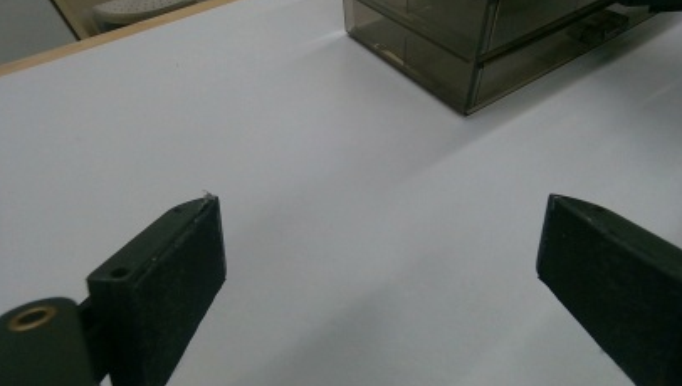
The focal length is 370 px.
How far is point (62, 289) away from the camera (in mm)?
167

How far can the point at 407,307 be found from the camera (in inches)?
5.89

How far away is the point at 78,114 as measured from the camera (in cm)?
25.4

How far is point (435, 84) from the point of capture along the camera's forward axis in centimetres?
22.7

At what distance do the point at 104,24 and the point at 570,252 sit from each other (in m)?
1.918

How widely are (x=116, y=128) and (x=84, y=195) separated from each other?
57 millimetres

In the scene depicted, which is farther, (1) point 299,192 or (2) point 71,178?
(2) point 71,178

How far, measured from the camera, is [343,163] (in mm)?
204

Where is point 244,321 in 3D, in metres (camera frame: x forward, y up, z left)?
(0.152, -0.053, 0.040)

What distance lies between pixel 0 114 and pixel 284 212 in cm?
23.9

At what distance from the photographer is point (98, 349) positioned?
0.199ft

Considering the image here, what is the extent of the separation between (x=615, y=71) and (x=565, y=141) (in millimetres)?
85

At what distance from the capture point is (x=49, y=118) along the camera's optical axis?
0.255 meters

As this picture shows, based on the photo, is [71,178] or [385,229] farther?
[71,178]

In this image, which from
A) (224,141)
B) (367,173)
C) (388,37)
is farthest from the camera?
(388,37)

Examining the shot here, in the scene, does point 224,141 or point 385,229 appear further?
point 224,141

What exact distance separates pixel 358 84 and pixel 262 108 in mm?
67

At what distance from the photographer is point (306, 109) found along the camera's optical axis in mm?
236

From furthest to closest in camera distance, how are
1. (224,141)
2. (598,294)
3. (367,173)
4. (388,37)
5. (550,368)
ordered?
(388,37) → (224,141) → (367,173) → (550,368) → (598,294)

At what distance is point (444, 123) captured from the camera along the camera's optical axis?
0.218 m

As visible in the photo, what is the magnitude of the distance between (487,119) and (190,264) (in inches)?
7.62

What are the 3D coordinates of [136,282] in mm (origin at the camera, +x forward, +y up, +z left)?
(61, -15, 34)

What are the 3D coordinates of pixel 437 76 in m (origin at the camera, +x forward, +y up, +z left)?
(0.222, 0.071, -0.059)
